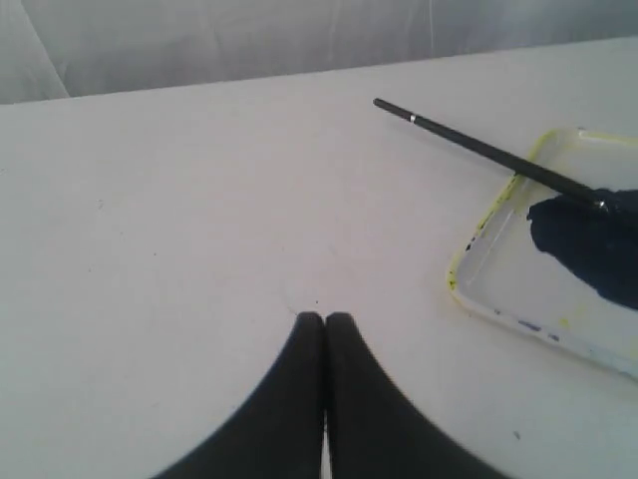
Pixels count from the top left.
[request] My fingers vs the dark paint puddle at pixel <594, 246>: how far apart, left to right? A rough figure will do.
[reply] Right 19 centimetres.
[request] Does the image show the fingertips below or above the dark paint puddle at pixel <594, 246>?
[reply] Below.
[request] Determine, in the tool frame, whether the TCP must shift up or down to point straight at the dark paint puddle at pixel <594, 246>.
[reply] Down.
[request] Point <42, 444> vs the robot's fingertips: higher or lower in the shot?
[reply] Lower.
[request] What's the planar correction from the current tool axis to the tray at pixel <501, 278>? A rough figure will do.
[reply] Right 12 centimetres, then down 9 centimetres.
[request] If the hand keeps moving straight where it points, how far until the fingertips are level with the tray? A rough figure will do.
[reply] 20 centimetres.
